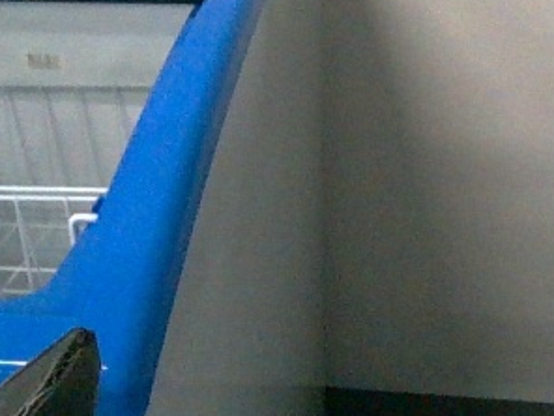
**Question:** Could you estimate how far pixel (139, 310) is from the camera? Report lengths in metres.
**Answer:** Estimated at 0.242 metres.

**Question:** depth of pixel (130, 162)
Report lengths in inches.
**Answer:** 12.0 inches, roughly.

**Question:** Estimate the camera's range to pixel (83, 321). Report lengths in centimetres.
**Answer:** Around 24.0 centimetres.

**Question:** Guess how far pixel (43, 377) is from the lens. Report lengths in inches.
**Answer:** That's 3.5 inches.

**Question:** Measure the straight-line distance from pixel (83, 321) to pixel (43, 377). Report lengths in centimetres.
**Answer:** Somewhere around 15.5 centimetres.

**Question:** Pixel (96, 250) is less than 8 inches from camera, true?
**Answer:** Nope.

